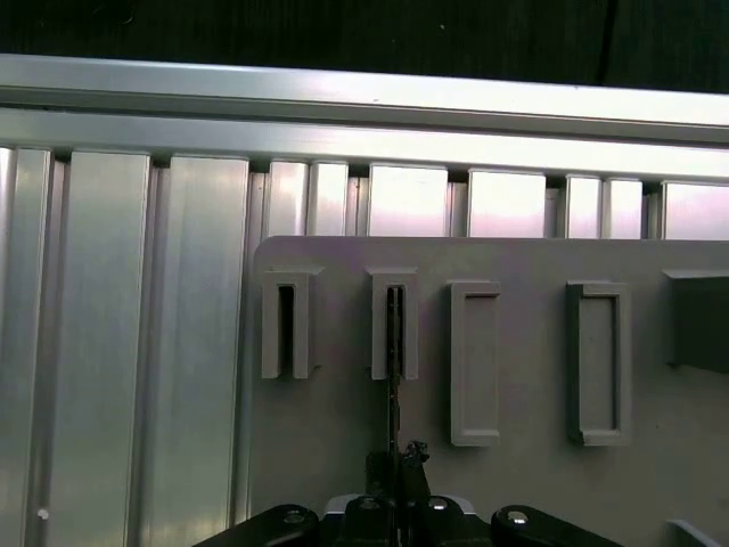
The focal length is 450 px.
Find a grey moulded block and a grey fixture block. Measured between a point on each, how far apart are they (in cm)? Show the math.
Grey moulded block: at (598, 304), depth ≈ 16.5 cm
Grey fixture block: at (287, 302), depth ≈ 15.6 cm
Difference across the image ≈ 11.2 cm
Depth difference = 16.5 - 15.6 = 0.9 cm
Straight-line distance = √(difference across the image² + depth difference²) = √(11.2² + 0.9²) = 11.2 cm
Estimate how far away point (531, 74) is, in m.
1.02
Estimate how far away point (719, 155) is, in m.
0.18
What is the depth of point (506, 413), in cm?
17.1
